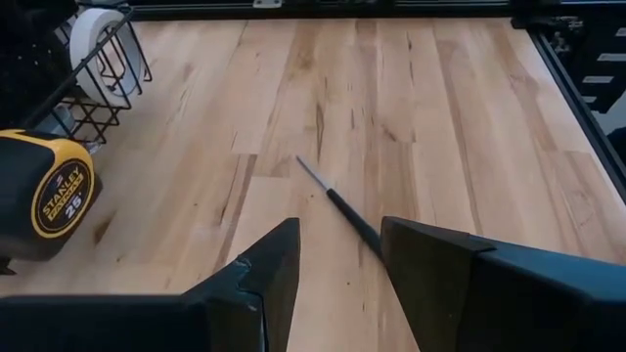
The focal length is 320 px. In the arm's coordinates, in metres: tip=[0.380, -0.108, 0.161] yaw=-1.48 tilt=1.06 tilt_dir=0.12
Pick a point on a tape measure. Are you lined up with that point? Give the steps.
Tape measure: at (51, 186)
Where the gripper would land if lowered straight down: (340, 350)
Gap right in the image: about -0.196 m
Gap up in the image: about 0.080 m
Image right, in the arm's axes = (cos(yaw), sin(yaw)) = (cos(-1.48), sin(-1.48)) = (0.091, -0.996)
Image up, in the arm's axes = (-sin(yaw), cos(yaw)) = (0.996, 0.091)
Move = gap right * image right + gap up * image up = -0.196 * (0.091, -0.996) + 0.080 * (0.996, 0.091) = (0.062, 0.202) m
New position = tip + move = (0.380, -0.108) + (0.062, 0.202) = (0.442, 0.094) m
Length of the move = sqrt(0.062^2 + 0.202^2) = 0.211 m
Lined up (within 0.02 m)? 0.211 >= 0.02, so no
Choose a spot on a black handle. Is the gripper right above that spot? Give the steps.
Black handle: at (368, 234)
Where the gripper would land if lowered straight down: (340, 350)
Gap right in the image: about 0.029 m
Gap up in the image: about 0.091 m
Image right, in the arm's axes = (cos(yaw), sin(yaw)) = (cos(-1.48), sin(-1.48)) = (0.091, -0.996)
Image up, in the arm's axes = (-sin(yaw), cos(yaw)) = (0.996, 0.091)
Move = gap right * image right + gap up * image up = 0.029 * (0.091, -0.996) + 0.091 * (0.996, 0.091) = (0.093, -0.021) m
New position = tip + move = (0.380, -0.108) + (0.093, -0.021) = (0.473, -0.129) m
Length of the move = sqrt(0.093^2 + (-0.021)^2) = 0.095 m
Lined up (within 0.02 m)? 0.095 >= 0.02, so no
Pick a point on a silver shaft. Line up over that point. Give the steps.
Silver shaft: at (300, 160)
Where the gripper would land if lowered straight down: (340, 350)
Gap right in the image: about -0.034 m
Gap up in the image: about 0.188 m
Image right, in the arm's axes = (cos(yaw), sin(yaw)) = (cos(-1.48), sin(-1.48)) = (0.091, -0.996)
Image up, in the arm's axes = (-sin(yaw), cos(yaw)) = (0.996, 0.091)
Move = gap right * image right + gap up * image up = -0.034 * (0.091, -0.996) + 0.188 * (0.996, 0.091) = (0.184, 0.051) m
New position = tip + move = (0.380, -0.108) + (0.184, 0.051) = (0.564, -0.057) m
Length of the move = sqrt(0.184^2 + 0.051^2) = 0.191 m
Lined up before moving (within 0.02 m)? 0.191 >= 0.02, so no
